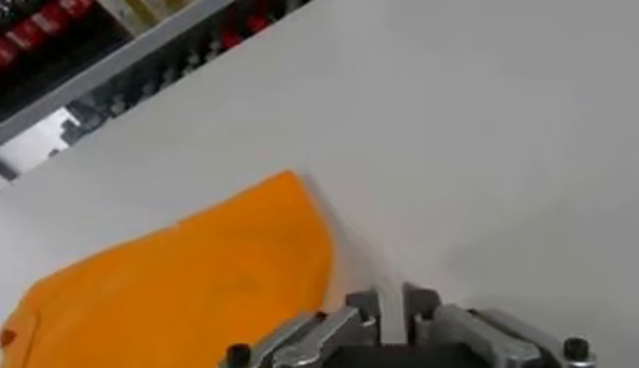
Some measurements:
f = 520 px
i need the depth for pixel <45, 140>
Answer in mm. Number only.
2061

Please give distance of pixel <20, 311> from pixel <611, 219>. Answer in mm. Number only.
456

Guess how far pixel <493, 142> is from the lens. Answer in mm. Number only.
302

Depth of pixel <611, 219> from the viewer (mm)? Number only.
230

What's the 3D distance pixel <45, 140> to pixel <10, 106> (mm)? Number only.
866

